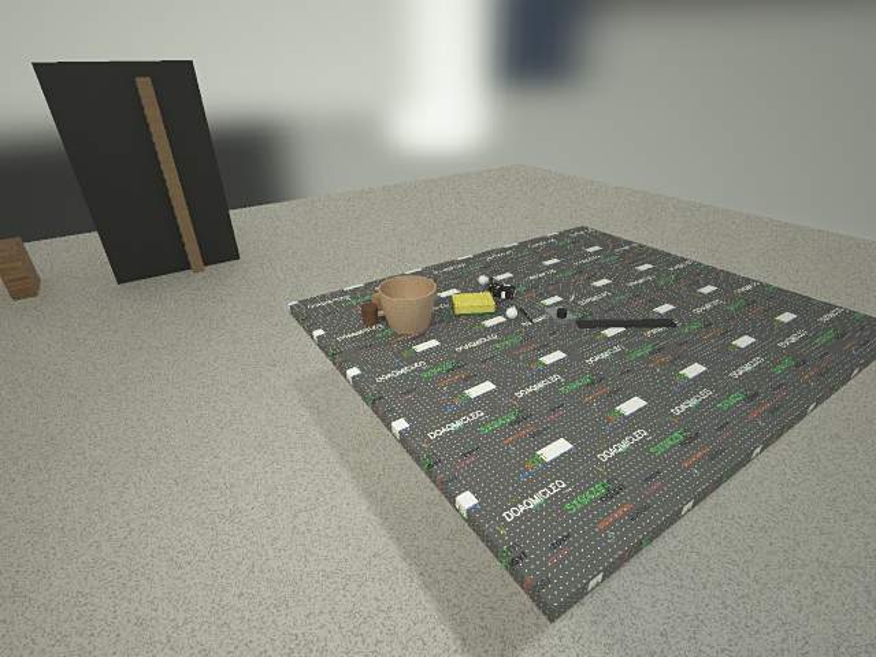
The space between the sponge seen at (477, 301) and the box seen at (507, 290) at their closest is 3.7 cm.
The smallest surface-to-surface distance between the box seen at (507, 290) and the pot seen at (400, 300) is 18.3 cm.
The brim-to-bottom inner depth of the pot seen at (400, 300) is 8.6 cm.
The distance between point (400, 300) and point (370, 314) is 11.3 cm.
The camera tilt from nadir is 60 degrees.
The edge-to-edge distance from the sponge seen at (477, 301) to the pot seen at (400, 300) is 5.6 cm.
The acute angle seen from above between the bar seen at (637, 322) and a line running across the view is 1 degree.
